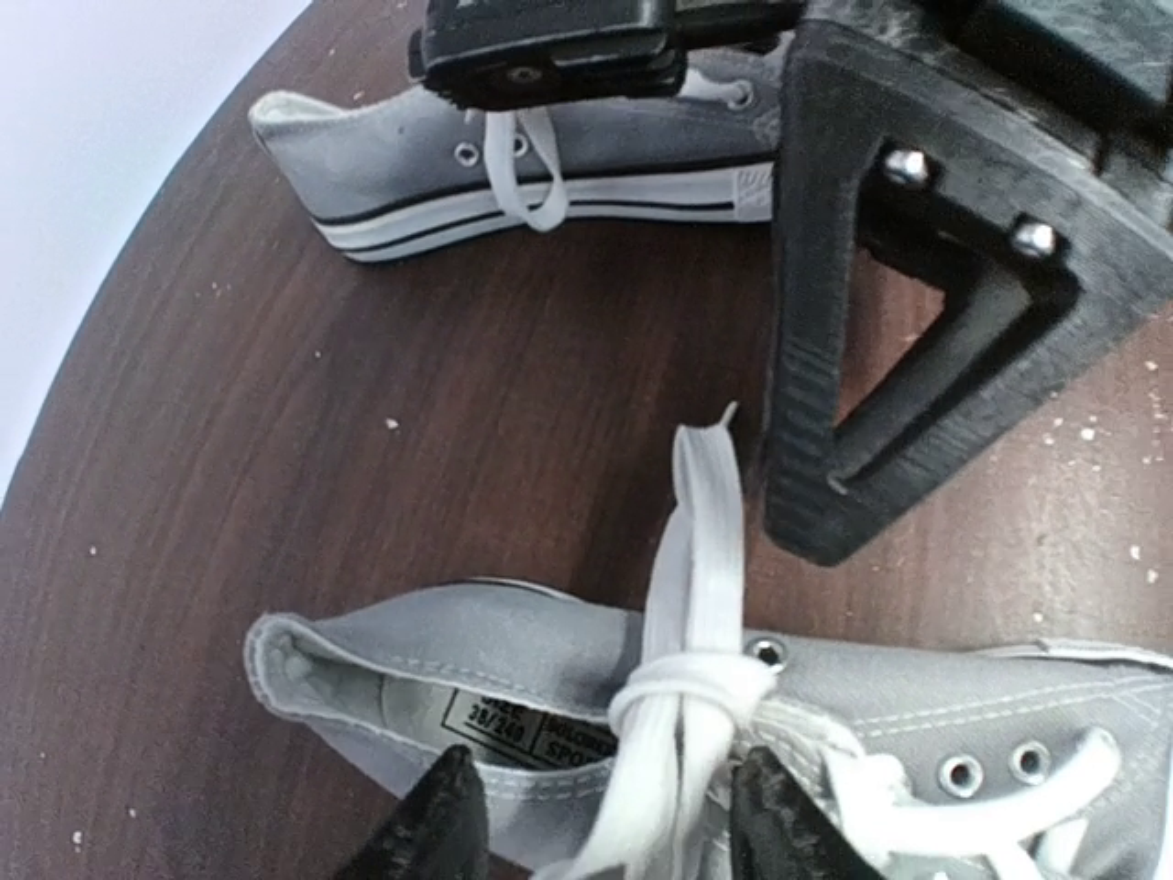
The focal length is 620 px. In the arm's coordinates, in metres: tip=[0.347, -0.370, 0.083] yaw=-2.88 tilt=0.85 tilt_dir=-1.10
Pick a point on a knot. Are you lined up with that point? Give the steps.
Knot: pixel (730, 682)
Where the gripper would land, going straight down: (608, 778)
Error right in the picture ~ 0.021 m
Error up in the picture ~ 0.015 m
Picture right, in the arm's axes = (cos(yaw), sin(yaw)) = (cos(-2.88), sin(-2.88)) = (-0.966, -0.259)
Picture up, in the arm's axes = (-sin(yaw), cos(yaw)) = (0.259, -0.966)
Move = error right * picture right + error up * picture up = 0.021 * (-0.966, -0.259) + 0.015 * (0.259, -0.966) = (-0.016, -0.020) m
Target = tip + move = (0.347, -0.370) + (-0.016, -0.020) = (0.331, -0.390) m
Distance to move = sqrt((-0.016)**2 + (-0.020)**2) = 0.026 m
Lined up (within 0.02 m)? 0.026 >= 0.02, so no
